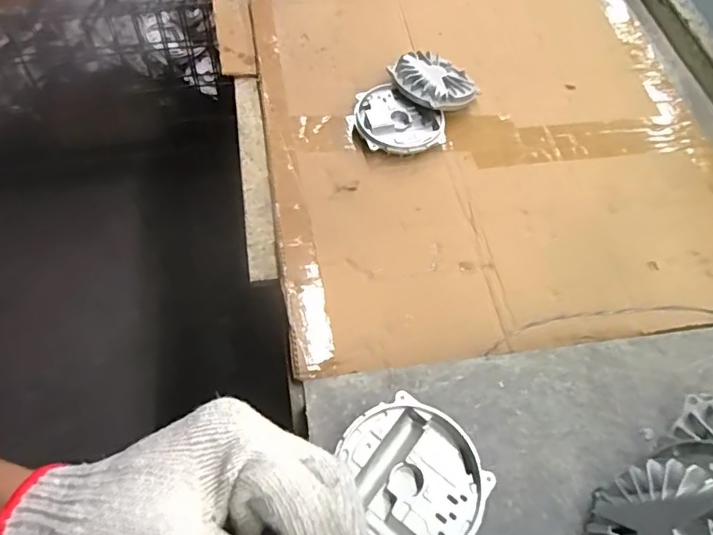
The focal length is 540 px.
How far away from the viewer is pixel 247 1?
2.582 ft

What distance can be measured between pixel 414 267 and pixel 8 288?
1316 millimetres

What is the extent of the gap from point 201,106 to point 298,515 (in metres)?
1.320

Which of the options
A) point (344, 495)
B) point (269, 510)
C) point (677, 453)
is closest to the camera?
point (269, 510)

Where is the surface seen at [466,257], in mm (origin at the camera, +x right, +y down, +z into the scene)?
(120, -12, 601)

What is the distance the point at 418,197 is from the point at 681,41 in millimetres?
528

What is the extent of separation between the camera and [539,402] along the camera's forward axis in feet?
1.494

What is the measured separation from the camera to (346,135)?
67.0cm

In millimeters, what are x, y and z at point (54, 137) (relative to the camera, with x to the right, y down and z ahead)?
(-779, -335, 1374)

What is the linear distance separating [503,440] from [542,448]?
0.031m

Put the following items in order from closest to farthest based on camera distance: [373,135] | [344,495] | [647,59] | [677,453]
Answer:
[344,495], [677,453], [373,135], [647,59]

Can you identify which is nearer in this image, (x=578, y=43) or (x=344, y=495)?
(x=344, y=495)

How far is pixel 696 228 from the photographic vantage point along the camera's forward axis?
2.130ft

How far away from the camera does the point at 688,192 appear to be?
676 mm

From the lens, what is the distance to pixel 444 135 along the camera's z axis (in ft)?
2.178

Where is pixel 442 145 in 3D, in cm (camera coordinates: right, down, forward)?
(10.6, -15.1, 67.0)

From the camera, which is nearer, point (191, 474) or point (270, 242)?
point (191, 474)

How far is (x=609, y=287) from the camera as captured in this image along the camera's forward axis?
0.599 m

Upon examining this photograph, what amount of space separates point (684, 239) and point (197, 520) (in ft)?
2.059

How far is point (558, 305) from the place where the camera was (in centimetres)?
58.1

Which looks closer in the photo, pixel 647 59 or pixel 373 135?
pixel 373 135

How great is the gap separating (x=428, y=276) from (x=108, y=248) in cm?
118.3

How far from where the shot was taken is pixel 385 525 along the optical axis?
39.4cm
